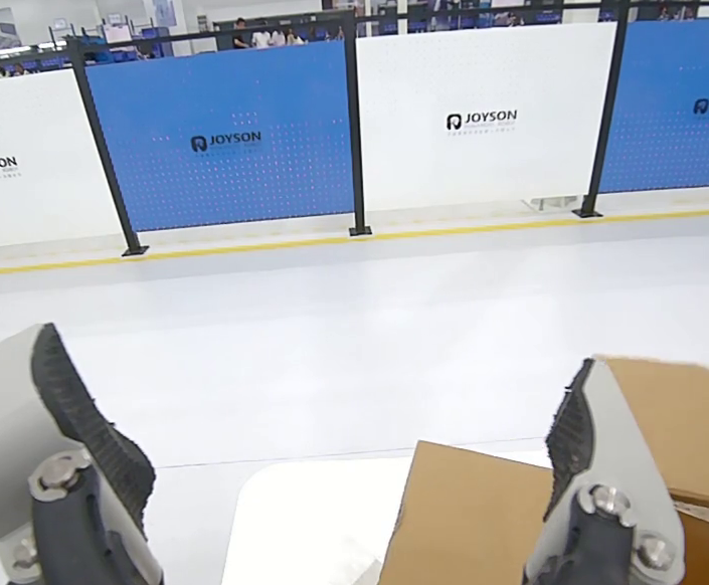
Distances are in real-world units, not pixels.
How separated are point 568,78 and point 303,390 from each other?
2.248 metres

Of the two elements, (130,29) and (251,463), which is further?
(130,29)

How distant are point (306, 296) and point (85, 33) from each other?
7966mm

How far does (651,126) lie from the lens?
2.846 meters

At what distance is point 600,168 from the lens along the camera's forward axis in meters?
2.947

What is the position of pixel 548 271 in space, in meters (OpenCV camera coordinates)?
(0.953, -0.098, 2.421)

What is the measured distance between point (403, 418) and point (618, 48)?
2375 millimetres

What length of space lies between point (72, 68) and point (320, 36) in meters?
1.380

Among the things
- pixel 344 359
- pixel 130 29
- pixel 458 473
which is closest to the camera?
pixel 458 473

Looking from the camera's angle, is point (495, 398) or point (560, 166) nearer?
point (495, 398)

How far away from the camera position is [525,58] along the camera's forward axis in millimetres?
2635

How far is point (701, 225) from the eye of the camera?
9.443 ft

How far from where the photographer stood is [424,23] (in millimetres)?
2641

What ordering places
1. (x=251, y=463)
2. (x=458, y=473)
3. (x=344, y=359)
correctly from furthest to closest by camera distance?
(x=344, y=359)
(x=251, y=463)
(x=458, y=473)

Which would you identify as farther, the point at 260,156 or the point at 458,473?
the point at 260,156

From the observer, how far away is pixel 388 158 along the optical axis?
9.267ft

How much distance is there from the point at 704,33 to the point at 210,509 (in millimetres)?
3287

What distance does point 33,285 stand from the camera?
2.504 meters

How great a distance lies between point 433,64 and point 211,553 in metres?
2.492

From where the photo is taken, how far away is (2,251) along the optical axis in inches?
115.32

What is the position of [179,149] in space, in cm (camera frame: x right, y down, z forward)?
(-97.1, -79.5, 269.2)

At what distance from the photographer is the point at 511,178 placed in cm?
293.2

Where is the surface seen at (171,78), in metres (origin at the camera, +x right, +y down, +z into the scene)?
(-0.956, -1.116, 2.546)
